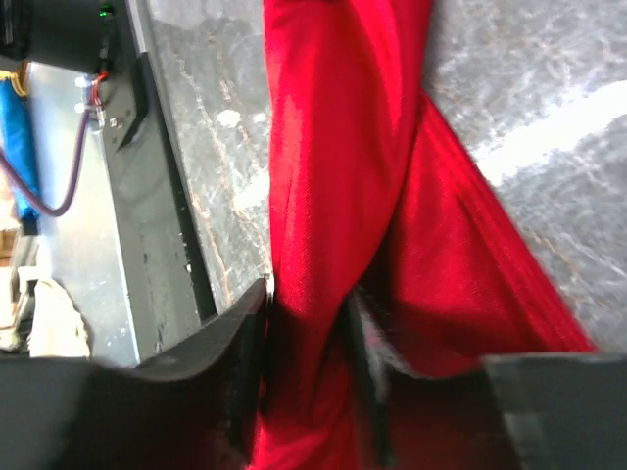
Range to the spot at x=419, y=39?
About 4.8 in from the camera.

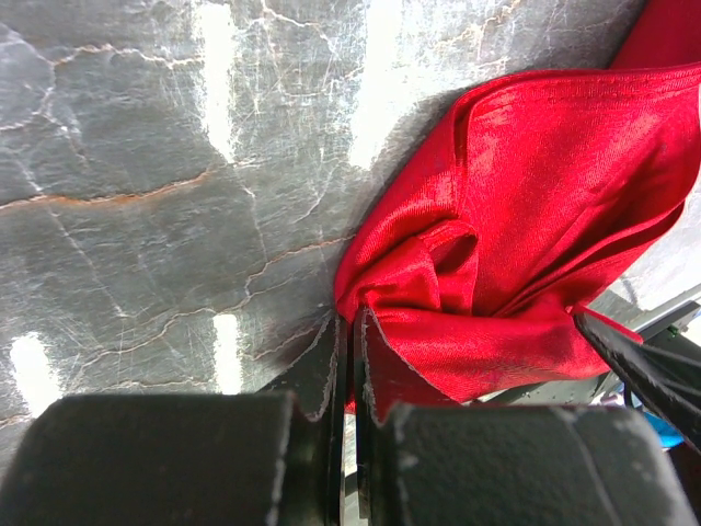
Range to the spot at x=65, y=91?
About 3.0 in from the camera.

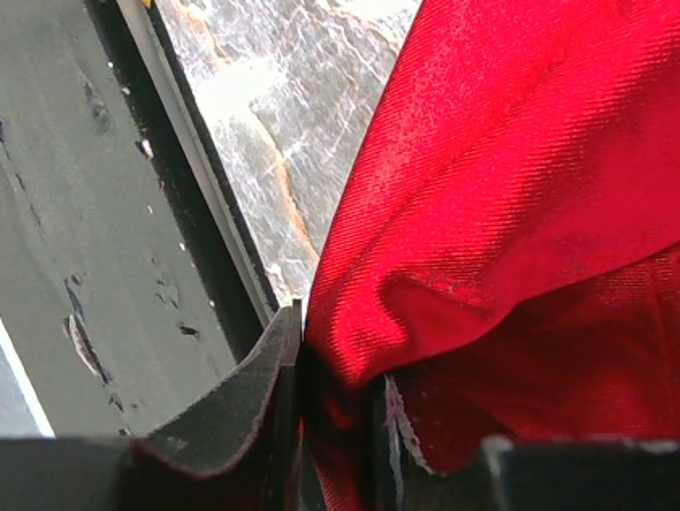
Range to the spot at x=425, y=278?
About 4.3 in from the camera.

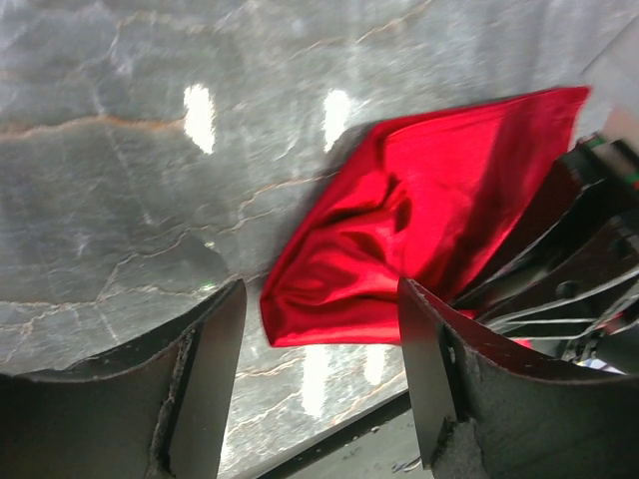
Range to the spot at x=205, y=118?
About 5.0 in from the camera.

